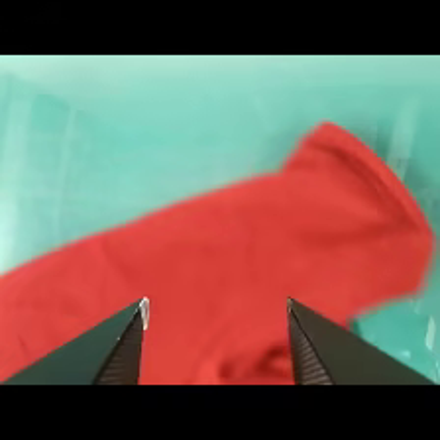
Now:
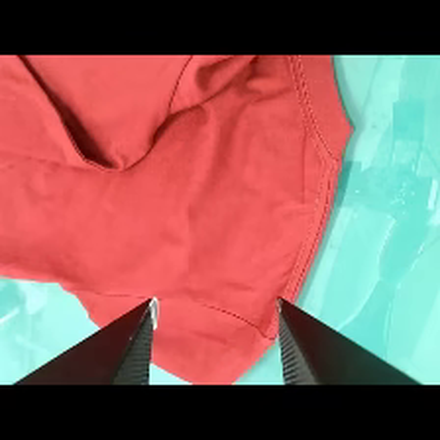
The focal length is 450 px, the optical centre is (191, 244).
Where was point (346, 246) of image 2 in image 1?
out of view
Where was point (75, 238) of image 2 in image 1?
out of view
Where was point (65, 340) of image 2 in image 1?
out of view
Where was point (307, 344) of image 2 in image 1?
on the gripper
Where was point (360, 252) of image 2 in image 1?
out of view
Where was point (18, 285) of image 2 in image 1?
out of view
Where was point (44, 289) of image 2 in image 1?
out of view
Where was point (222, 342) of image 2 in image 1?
out of view
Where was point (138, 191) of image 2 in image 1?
out of view
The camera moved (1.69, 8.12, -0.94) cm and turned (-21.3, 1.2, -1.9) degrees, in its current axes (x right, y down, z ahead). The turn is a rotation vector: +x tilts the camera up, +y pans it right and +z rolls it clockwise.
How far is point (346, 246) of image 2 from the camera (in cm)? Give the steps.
Same point in image 1: out of view, so can't triangulate
Estimated depth ≈ 35.0 cm
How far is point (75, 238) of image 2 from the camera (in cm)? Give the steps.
Same point in image 1: out of view, so can't triangulate
Estimated depth ≈ 43.4 cm
